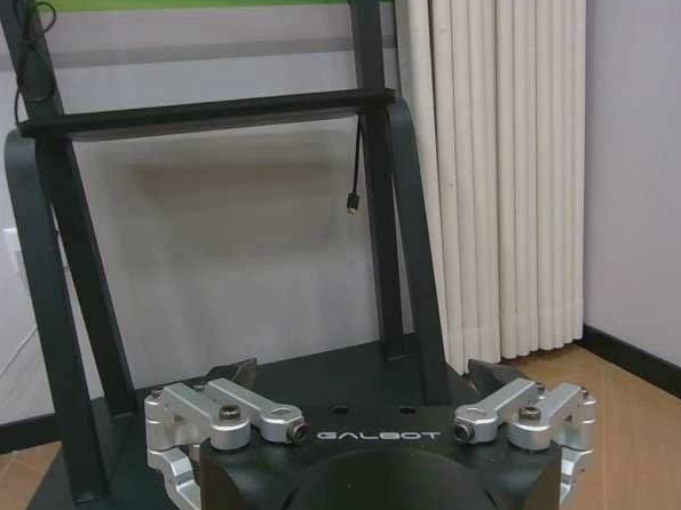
Operator: is the spot at (524, 104) closer than 50 centimetres to the camera
Yes or no?
Robot: no
Operator: Give me the depth of the spot at (554, 317). [centimeters]
Robot: 97.3 centimetres
Operator: which one closer to camera, the spot at (166, 70) or the spot at (53, 377)?
Robot: the spot at (53, 377)
Operator: Pick the nearer of the spot at (232, 168) and the spot at (95, 437).
Robot: the spot at (95, 437)
